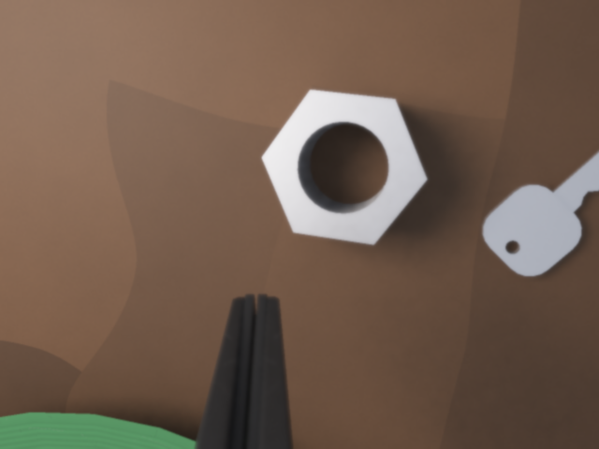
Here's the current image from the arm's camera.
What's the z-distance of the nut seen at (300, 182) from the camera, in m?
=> 0.151 m
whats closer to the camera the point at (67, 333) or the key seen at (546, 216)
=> The key seen at (546, 216)
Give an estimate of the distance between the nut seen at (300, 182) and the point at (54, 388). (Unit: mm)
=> 124 mm
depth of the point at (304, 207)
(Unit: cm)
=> 15.1 cm
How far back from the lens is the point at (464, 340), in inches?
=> 6.7 in
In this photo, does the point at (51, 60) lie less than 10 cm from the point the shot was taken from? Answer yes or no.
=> No
